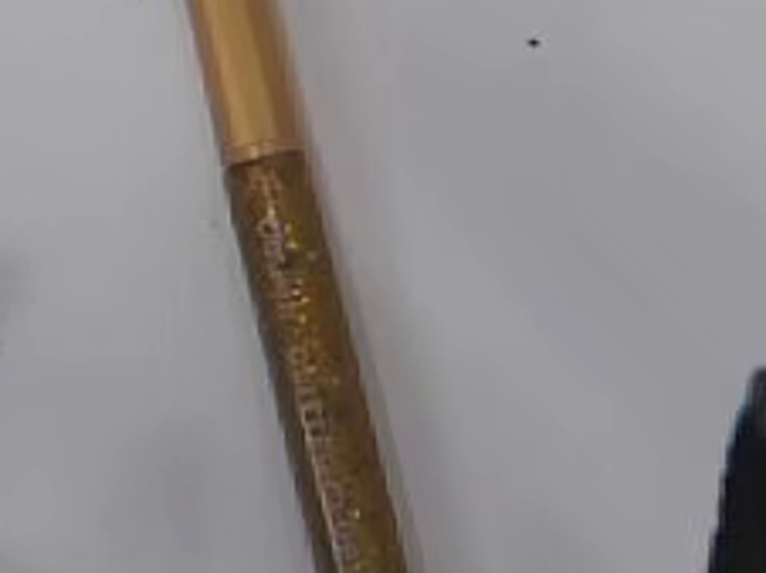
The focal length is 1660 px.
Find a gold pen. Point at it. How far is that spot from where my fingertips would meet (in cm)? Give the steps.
Where the fingertips would meet: pixel (296, 425), depth: about 12.1 cm
Gold pen: pixel (310, 344), depth: about 26.1 cm
Ahead = object depth - fingertip depth = 26.1 - 12.1 = 14.0 cm
Right of the fingertips: about 0.1 cm
Down from the fingertips: about 1.7 cm
Total distance = sqrt(ahead^2 + right^2 + down^2) = sqrt(14.0^2 + 0.1^2 + 1.7^2) = 14.1 cm
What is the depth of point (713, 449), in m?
0.268
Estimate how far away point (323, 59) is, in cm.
27.5
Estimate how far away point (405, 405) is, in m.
0.272
